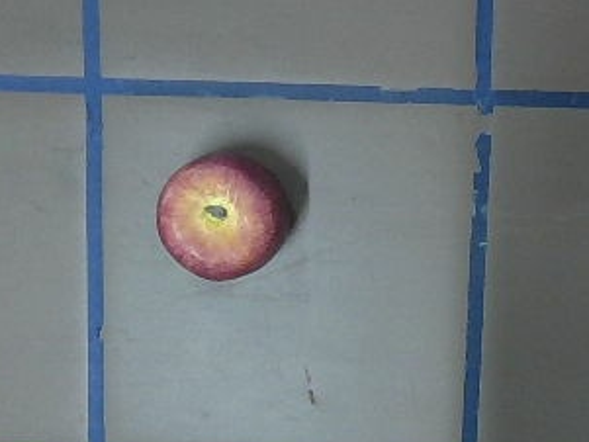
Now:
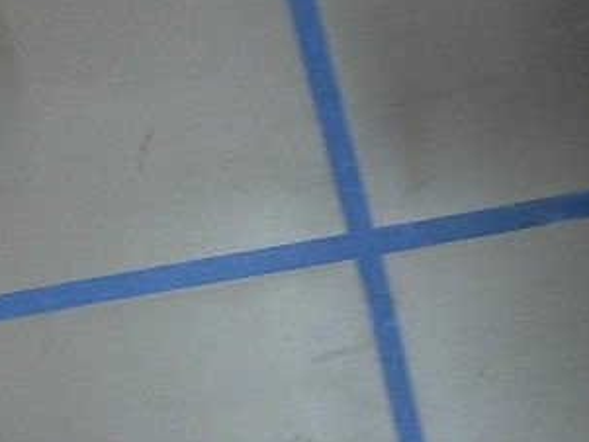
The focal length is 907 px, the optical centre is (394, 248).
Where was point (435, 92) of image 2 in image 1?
[150, 7]
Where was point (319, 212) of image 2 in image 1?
[70, 60]
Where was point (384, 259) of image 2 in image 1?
[102, 97]
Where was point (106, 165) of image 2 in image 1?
out of view
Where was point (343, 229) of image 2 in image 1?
[81, 74]
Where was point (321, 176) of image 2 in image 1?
[75, 40]
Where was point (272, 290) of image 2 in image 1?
[31, 102]
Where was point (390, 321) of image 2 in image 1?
[97, 138]
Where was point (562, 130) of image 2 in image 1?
[218, 45]
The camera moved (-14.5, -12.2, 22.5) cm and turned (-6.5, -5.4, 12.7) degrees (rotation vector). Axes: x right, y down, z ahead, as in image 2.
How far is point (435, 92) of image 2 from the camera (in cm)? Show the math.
In image 1: (150, 7)
Lens distortion: small
Corrected for the turn = (150, 7) rotated by (6.5, 5.4, -12.7) degrees = (174, -47)
Shift in x = 174 - 435 = -261 px
Pixels from centre = 174 - 394 = -220 px
Depth = (focal length · move right - pixels from centre · move ahead) / shift = (907 · (-14.5) - (-220) · 22.5) / (-261) = (-13151.5 - (-4950)) / (-261) = -8201.5 / (-261) = 31.4 cm
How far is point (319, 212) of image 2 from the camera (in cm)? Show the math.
In image 1: (70, 60)
Lens distortion: small
Corrected for the turn = (70, 60) rotated by (6.5, 5.4, -12.7) degrees = (112, 25)
Shift in x = 112 - 319 = -207 px
Pixels from centre = 112 - 394 = -282 px
Depth = (focal length · move right - pixels from centre · move ahead) / shift = (907 · (-14.5) - (-282) · 22.5) / (-207) = (-13151.5 - (-6345)) / (-207) = -6806.5 / (-207) = 32.9 cm
